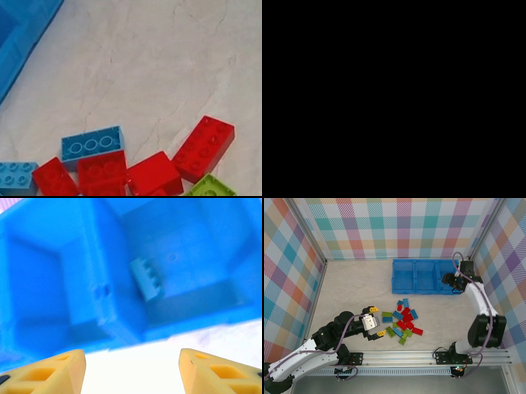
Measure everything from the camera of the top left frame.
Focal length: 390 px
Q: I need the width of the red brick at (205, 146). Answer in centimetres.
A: 3.6 cm
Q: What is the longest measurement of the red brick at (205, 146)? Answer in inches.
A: 2.6 in
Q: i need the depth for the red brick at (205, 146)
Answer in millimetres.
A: 357 mm
